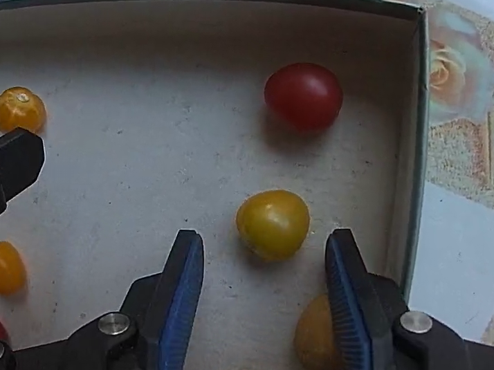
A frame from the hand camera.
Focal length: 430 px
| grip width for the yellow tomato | 22 millimetres. |
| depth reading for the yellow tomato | 122 millimetres. |
